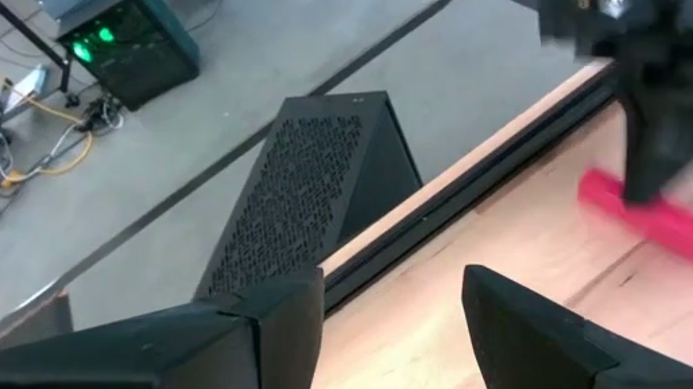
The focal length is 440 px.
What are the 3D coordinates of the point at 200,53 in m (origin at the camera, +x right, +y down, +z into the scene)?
(-0.834, -0.805, 2.519)

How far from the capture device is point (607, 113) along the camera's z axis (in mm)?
345

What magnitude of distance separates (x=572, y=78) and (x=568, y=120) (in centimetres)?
5.3

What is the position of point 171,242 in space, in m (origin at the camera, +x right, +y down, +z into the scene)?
(-0.687, 0.192, 1.715)

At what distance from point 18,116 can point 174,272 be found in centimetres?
220.3

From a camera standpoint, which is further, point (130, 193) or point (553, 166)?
point (130, 193)

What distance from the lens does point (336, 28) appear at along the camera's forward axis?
7.059ft

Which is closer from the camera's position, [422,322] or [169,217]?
[422,322]

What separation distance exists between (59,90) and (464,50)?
8.049 ft

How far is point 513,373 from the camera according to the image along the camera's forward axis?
79 mm

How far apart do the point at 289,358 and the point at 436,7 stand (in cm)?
210.0

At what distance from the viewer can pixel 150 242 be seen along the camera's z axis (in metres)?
1.762

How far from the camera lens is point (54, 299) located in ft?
5.808

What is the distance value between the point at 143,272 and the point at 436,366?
163.4 centimetres

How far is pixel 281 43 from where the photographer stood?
225.9 centimetres

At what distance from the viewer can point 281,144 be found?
2.952 ft

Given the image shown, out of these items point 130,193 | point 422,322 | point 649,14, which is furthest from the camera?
point 130,193

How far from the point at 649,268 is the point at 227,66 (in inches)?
92.14

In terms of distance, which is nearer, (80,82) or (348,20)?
(348,20)

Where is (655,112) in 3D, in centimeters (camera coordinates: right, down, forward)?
(16.9, -4.5, 23.6)

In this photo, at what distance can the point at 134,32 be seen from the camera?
7.130 ft

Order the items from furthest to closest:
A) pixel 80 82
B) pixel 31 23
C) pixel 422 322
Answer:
pixel 31 23
pixel 80 82
pixel 422 322

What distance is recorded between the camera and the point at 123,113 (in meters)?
2.464
